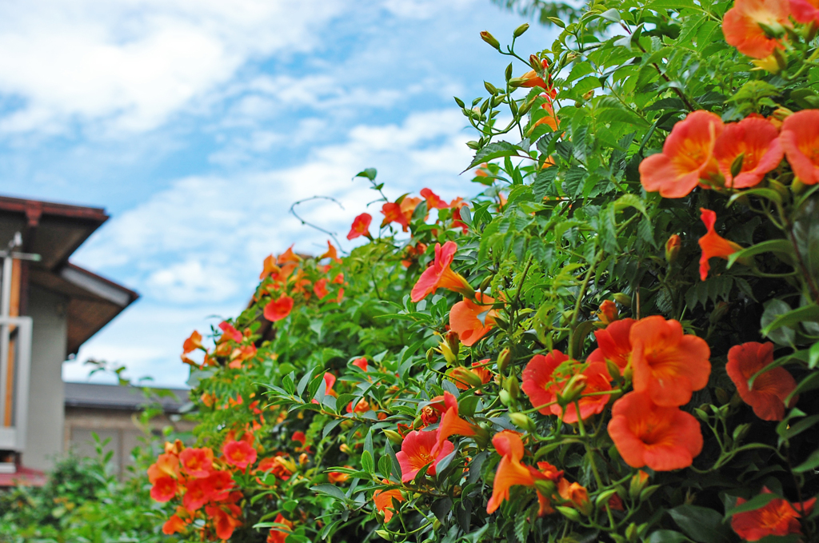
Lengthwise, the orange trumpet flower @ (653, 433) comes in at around 7.1 cm.
